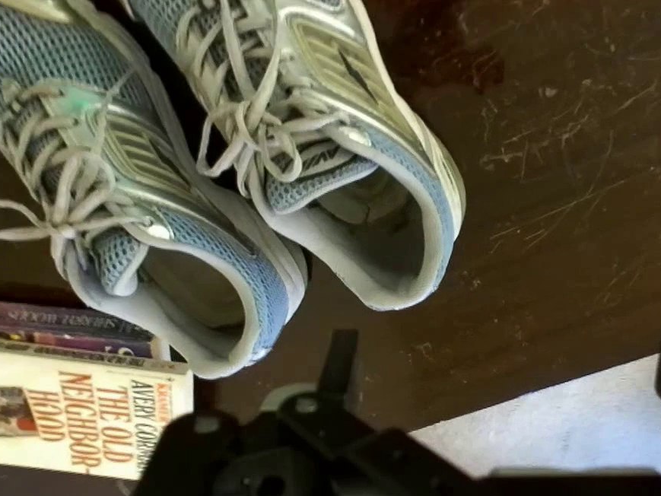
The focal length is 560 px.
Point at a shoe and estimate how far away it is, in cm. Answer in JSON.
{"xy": [193, 272], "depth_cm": 36.4}
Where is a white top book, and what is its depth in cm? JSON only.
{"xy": [48, 408], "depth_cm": 40.9}
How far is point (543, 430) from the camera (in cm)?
159.0
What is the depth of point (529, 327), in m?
0.437
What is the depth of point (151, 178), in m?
0.292
